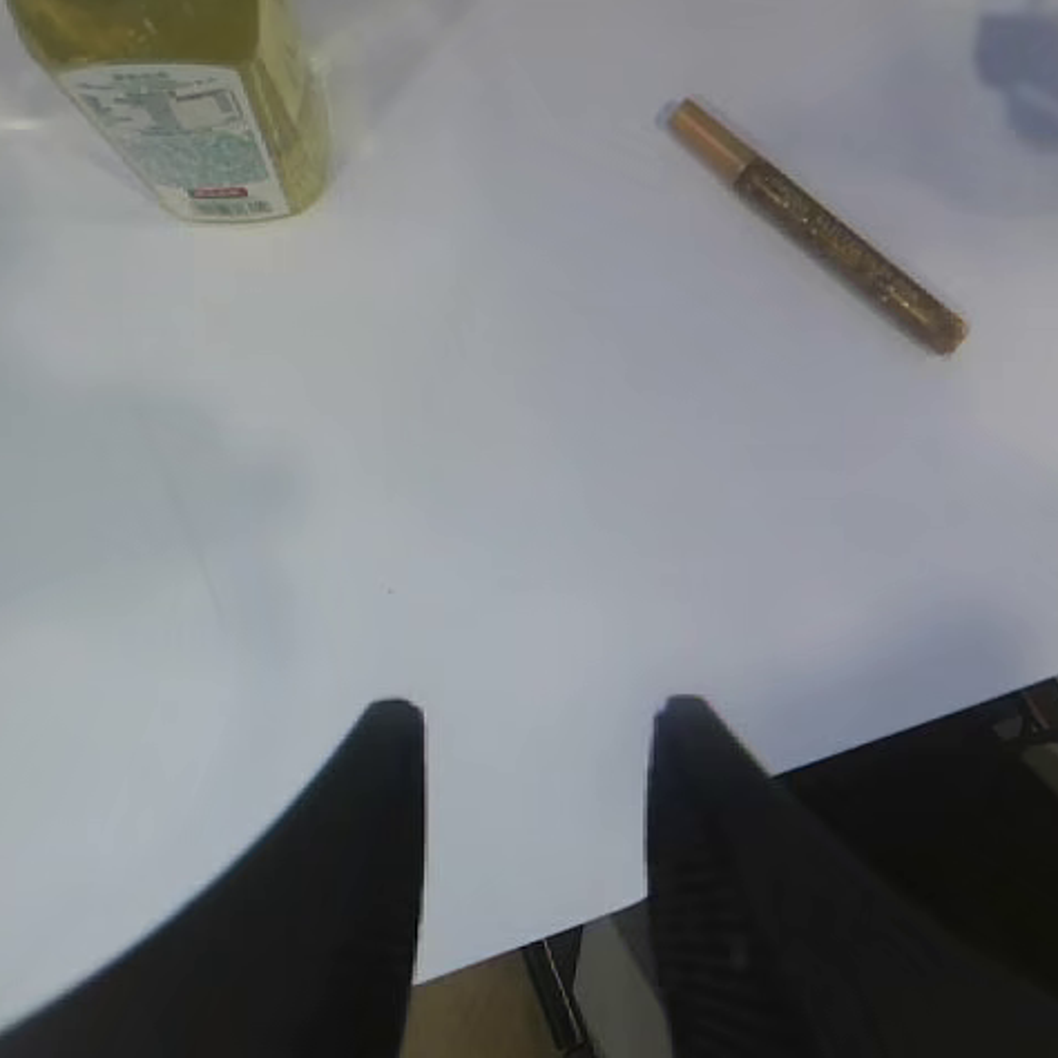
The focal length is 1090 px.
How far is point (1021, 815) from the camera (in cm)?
65.2
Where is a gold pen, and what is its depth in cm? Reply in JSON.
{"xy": [735, 164], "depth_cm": 38.6}
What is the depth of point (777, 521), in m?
0.395
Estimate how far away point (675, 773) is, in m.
0.101
